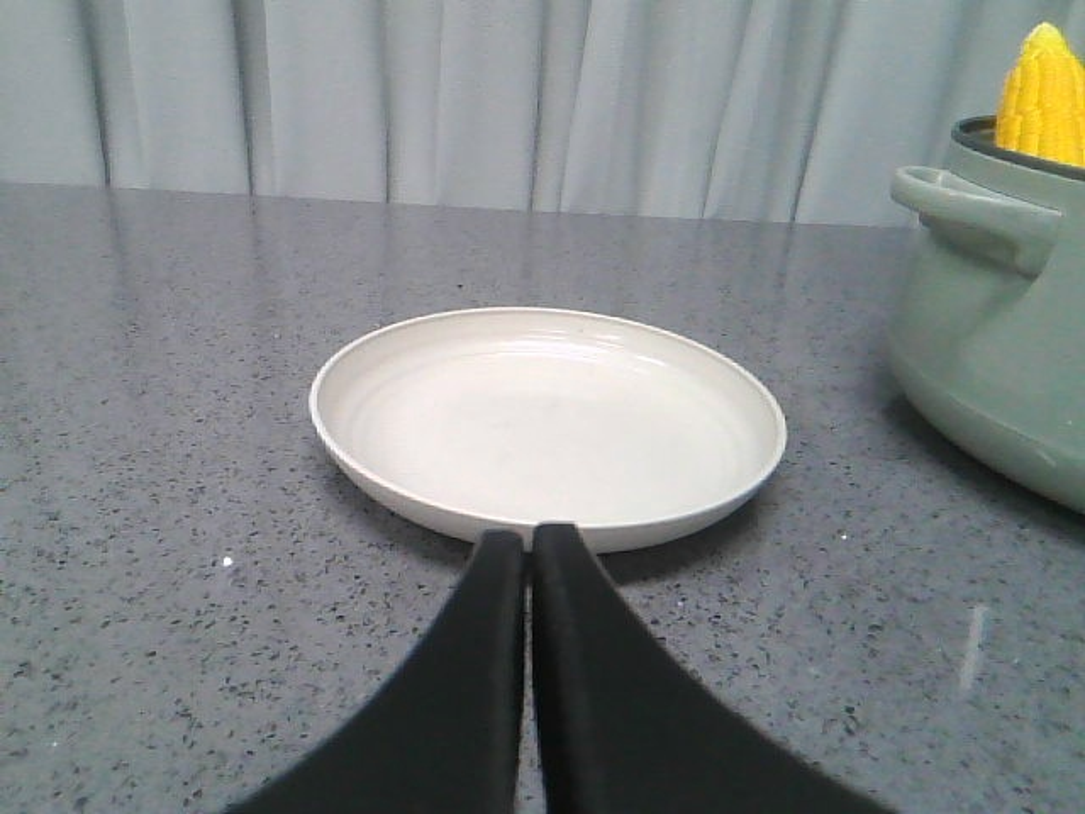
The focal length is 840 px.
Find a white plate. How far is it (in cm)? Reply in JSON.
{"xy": [517, 419], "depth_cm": 37.7}
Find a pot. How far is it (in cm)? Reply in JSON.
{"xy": [989, 321], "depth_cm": 33.4}
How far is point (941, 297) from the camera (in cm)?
35.9
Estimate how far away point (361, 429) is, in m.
0.36
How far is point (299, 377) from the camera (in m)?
0.42
